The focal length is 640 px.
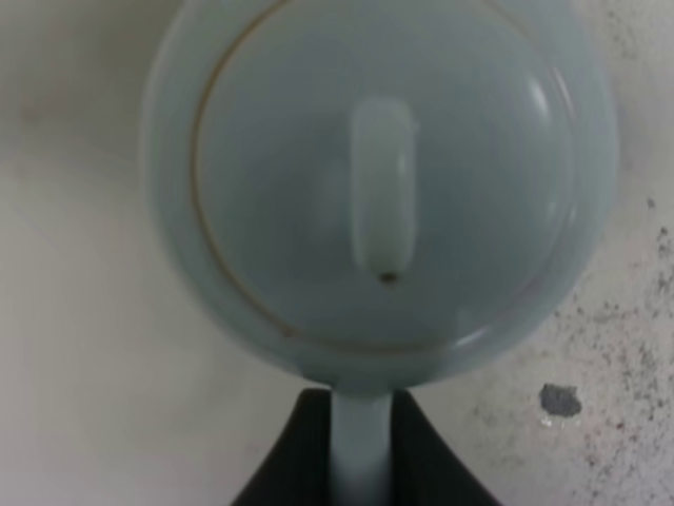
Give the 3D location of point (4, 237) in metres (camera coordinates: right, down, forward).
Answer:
(-0.088, -0.005, 0.168)

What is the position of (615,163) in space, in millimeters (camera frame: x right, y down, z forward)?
(62, -21, 146)

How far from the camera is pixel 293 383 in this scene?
17.0 centimetres

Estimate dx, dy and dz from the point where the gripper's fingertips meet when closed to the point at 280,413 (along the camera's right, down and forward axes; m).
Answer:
(-0.020, 0.012, 0.049)

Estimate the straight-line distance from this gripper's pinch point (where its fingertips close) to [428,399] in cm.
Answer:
4.7

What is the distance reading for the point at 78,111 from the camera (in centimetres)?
15.8

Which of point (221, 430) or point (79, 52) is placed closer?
point (79, 52)

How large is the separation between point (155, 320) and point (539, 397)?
10.2 centimetres

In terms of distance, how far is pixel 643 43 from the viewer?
0.141 meters

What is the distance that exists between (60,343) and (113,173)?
0.050 m

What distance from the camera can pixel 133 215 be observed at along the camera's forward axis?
16.3 centimetres

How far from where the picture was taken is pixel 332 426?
0.101 metres

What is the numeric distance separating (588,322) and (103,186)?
4.92 inches

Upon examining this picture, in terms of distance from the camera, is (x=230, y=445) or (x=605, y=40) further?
(x=230, y=445)

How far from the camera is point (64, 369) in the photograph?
0.578 ft

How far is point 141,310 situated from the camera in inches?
6.67

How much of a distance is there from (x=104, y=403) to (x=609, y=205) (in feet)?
0.460

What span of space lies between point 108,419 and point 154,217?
62 millimetres

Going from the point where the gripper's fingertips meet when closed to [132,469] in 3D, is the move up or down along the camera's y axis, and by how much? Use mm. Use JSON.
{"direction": "down", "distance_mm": 29}

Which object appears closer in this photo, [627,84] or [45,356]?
[627,84]

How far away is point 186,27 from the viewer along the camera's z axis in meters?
0.140

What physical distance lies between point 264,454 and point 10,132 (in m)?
0.106

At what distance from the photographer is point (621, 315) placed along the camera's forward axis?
15.6cm

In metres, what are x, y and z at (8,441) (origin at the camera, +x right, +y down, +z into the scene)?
(-0.095, 0.052, 0.184)

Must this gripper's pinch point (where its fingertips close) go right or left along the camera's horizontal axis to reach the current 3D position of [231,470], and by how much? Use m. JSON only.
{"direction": "left", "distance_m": 0.034}
